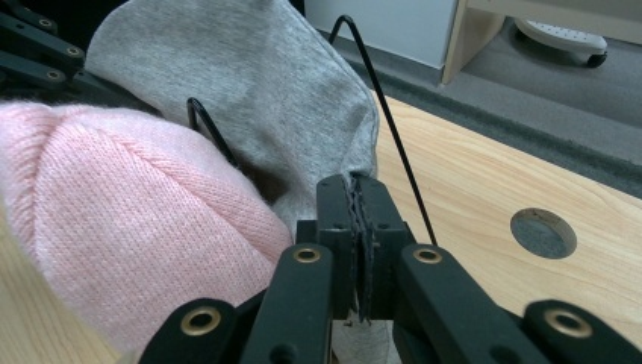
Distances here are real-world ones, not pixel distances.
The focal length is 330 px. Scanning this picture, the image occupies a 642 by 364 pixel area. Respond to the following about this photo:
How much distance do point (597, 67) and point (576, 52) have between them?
11.2 cm

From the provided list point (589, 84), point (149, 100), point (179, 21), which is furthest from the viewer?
point (589, 84)

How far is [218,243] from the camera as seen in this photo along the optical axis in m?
0.104

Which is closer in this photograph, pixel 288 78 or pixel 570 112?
pixel 288 78

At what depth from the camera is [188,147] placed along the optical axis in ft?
0.364

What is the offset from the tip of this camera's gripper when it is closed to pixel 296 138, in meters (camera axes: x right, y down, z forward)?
(-0.019, -0.024, 0.026)

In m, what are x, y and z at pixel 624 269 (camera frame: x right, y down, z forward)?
(0.232, 0.067, 0.250)

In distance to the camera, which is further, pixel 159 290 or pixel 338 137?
pixel 338 137

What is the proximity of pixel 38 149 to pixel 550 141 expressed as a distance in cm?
136.3

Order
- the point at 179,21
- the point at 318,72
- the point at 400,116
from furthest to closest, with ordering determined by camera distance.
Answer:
the point at 400,116, the point at 179,21, the point at 318,72

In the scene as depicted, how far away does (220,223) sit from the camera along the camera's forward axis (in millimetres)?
104

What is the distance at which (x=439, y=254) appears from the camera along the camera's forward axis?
0.071m

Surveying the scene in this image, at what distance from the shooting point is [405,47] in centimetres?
140.6

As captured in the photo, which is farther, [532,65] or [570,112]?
[532,65]

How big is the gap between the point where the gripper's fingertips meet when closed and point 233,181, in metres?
0.039

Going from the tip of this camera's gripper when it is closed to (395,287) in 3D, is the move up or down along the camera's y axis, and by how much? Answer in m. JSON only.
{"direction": "down", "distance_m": 0.018}

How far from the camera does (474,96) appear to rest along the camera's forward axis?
4.357 feet

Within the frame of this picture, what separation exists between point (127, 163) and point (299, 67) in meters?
0.068

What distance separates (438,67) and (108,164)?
57.22 inches

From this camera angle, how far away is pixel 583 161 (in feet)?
3.485

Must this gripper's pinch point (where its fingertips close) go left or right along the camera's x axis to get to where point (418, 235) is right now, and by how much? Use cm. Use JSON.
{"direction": "right", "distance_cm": 7.5}

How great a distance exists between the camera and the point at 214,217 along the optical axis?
103 mm

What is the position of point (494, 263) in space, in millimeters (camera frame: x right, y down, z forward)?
(139, 65, 261)

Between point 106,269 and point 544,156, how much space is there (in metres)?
1.286

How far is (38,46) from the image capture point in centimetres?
16.9

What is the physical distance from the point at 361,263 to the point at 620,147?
4.629 ft

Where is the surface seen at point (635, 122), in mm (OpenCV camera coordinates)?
(1109, -210, 1153)
